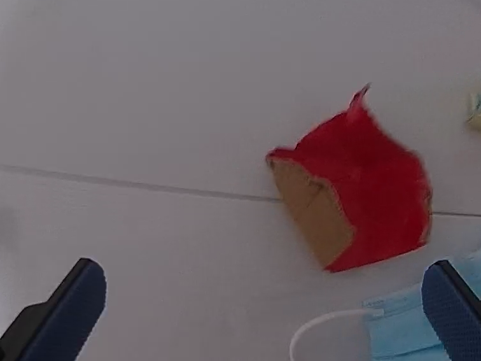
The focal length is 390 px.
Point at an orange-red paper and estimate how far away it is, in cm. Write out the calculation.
Pixel: (378, 184)
Edge pixels: (324, 122), (393, 256)
Size in pixels = √((393 - 324)² + (256 - 122)²) = 151 px
Real size ≈ 9.0 cm
Depth = focal length × real size / size in pixels = 390 × 9.0 / 151 = 23.2 cm
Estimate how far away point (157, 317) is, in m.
0.212
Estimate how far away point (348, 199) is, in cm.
23.2
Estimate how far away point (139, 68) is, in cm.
27.1
